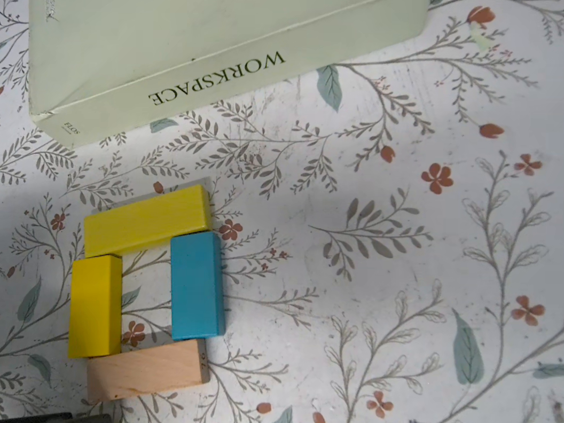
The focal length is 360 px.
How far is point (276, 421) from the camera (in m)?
0.20
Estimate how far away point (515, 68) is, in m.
0.21
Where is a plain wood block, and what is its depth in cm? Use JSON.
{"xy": [161, 369], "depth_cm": 21.3}
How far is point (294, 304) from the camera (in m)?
0.22
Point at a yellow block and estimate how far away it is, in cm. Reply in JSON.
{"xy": [135, 226], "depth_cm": 24.1}
